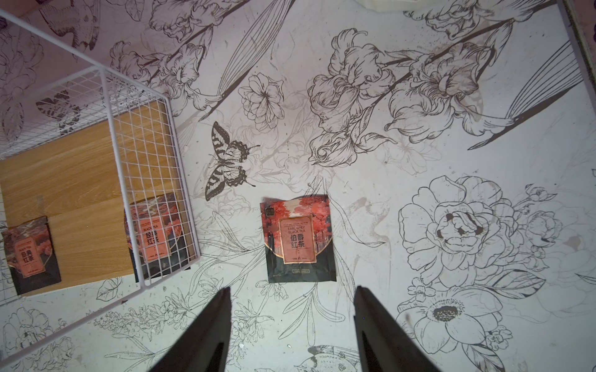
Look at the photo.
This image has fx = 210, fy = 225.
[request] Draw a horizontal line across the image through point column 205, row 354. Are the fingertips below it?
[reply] No.
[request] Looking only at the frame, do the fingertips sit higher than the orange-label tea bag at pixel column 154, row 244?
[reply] No.
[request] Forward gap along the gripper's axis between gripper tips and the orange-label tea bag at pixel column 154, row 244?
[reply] Something like 5.2 inches.
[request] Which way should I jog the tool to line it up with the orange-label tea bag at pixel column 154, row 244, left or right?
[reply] From what I can see, left.
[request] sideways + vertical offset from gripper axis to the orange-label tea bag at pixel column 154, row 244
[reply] Shift 6.7 inches to the left and 3.5 inches down.
